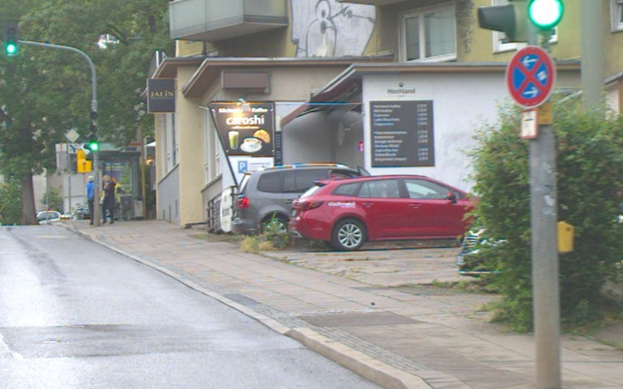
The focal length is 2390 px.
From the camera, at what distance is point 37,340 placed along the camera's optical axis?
22.3 metres

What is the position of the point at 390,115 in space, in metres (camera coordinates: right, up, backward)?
(1.82, 1.82, -55.72)

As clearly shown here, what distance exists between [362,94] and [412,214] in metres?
14.6

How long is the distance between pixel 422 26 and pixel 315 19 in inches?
190

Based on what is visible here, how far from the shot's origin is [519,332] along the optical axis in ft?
70.1

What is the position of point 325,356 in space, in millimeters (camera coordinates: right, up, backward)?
(123, -1356, -20170)

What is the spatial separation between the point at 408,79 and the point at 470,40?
5.99 m

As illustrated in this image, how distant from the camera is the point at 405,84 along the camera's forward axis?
183 ft

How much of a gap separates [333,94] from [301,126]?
18.2 ft

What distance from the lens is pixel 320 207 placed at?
152ft

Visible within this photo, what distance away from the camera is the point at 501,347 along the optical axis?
19.8m

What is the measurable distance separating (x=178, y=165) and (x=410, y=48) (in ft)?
59.3

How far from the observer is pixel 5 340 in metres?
22.3

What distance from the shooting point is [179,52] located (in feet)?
238

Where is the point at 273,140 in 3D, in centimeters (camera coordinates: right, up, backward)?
(-88, 124, -5476)

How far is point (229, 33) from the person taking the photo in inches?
2726

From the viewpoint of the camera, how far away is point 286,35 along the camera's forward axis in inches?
2661

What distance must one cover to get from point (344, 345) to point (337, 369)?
6.23 feet
